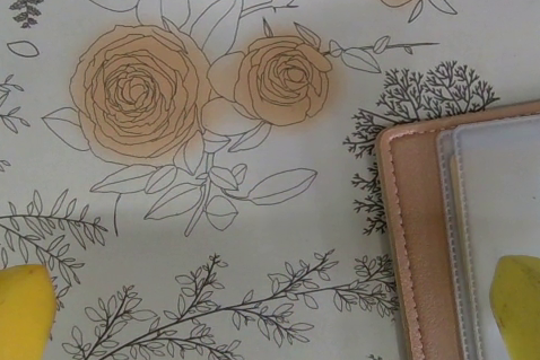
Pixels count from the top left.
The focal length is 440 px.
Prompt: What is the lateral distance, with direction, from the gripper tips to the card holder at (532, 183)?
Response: right by 76 mm

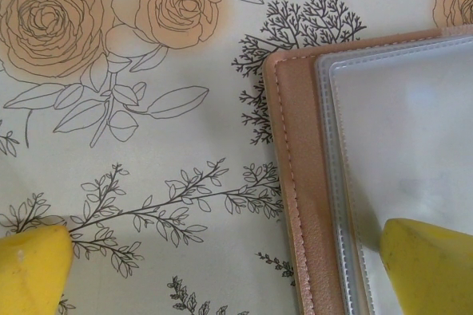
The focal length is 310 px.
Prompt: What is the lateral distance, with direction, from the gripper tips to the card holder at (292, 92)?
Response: right by 20 mm

